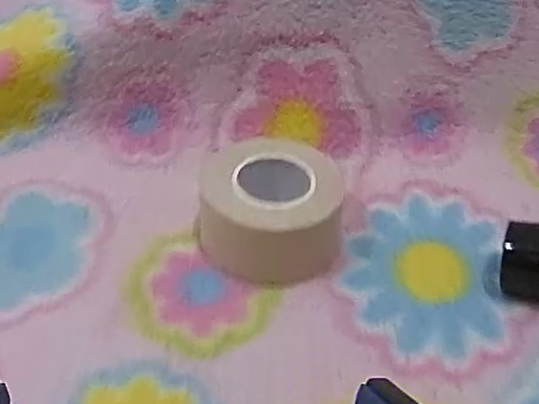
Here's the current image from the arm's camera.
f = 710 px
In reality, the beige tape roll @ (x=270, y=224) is 4.5 cm wide.
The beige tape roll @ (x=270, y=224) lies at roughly 21.6 cm from the camera.
